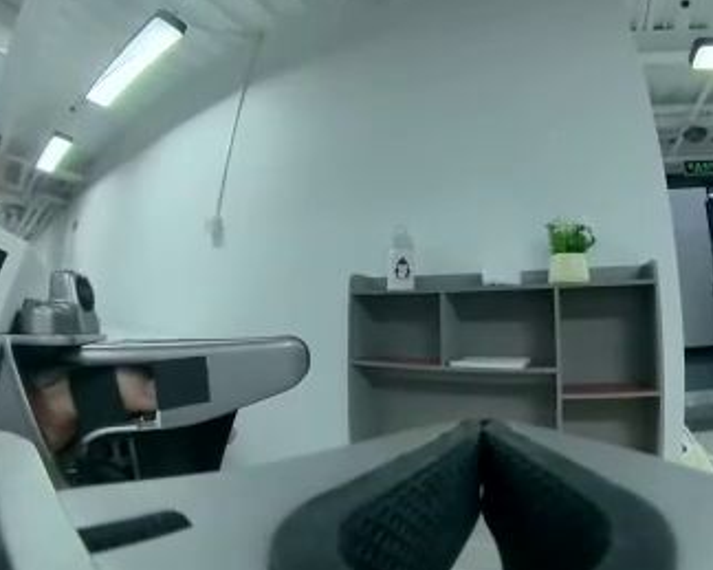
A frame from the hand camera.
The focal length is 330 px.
Input: The potted plant near x=568, y=238 is how far from the camera? (in meters) Answer in a sentence.
Output: The range from the camera to the potted plant near x=568, y=238 is 0.692 metres.
Input: depth of the spot at pixel x=557, y=181
(in meters) Answer in a sentence.
Output: The estimated depth of the spot at pixel x=557, y=181 from the camera is 0.832 metres.
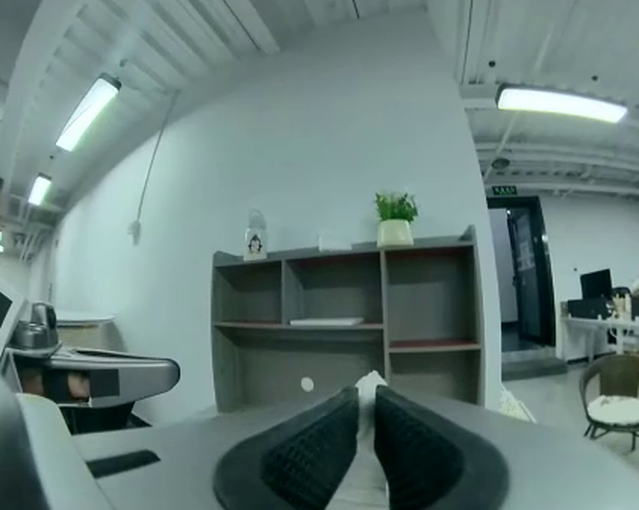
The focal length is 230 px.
Input: The potted plant near x=395, y=211 is how far from the camera? (in meters) Answer in a sentence.
Output: The range from the camera to the potted plant near x=395, y=211 is 0.614 metres.
Input: depth of the spot at pixel x=265, y=398
(in meters) Answer in a sentence.
Output: The estimated depth of the spot at pixel x=265, y=398 from the camera is 0.792 metres.
